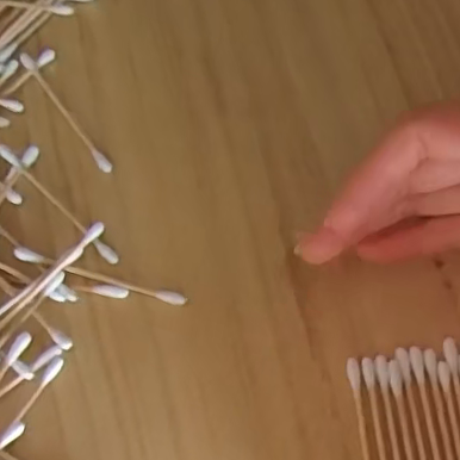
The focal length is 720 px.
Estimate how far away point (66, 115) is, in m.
0.320
